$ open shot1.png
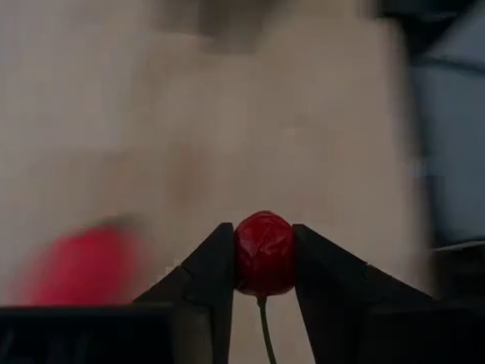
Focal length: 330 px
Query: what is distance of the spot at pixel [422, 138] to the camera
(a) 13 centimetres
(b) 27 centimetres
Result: (b) 27 centimetres
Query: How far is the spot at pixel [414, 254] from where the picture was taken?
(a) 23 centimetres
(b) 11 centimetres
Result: (a) 23 centimetres
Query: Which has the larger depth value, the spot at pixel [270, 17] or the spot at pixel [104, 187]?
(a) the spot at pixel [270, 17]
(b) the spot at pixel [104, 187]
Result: (a) the spot at pixel [270, 17]
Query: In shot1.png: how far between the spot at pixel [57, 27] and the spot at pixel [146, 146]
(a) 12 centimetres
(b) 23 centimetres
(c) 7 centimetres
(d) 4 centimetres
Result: (a) 12 centimetres
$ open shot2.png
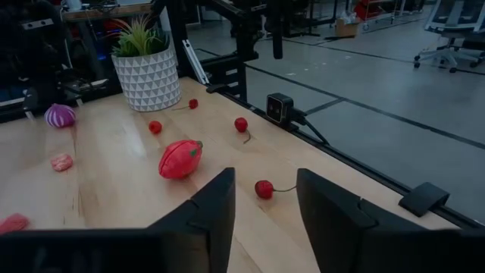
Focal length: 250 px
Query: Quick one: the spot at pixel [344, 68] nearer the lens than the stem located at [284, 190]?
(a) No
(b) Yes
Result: (a) No
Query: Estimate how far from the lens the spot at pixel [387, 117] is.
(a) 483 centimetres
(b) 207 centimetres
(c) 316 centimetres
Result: (b) 207 centimetres
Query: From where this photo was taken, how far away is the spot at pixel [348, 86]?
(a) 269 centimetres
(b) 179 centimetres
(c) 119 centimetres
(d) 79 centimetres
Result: (a) 269 centimetres
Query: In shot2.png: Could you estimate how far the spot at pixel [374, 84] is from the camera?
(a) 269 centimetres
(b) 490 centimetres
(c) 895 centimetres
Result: (a) 269 centimetres
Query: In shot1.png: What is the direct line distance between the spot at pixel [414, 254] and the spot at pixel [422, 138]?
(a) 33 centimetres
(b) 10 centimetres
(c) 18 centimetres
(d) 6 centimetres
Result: (b) 10 centimetres
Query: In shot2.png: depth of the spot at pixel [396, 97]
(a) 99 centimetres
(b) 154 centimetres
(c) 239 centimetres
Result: (c) 239 centimetres
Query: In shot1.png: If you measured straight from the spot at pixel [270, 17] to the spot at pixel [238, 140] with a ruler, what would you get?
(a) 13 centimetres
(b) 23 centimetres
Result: (a) 13 centimetres
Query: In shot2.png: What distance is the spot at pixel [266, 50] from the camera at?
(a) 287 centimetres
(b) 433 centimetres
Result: (b) 433 centimetres
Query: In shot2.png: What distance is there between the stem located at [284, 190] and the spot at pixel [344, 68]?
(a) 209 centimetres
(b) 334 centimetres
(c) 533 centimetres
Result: (b) 334 centimetres
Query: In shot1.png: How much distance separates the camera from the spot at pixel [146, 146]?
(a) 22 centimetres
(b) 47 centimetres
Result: (a) 22 centimetres
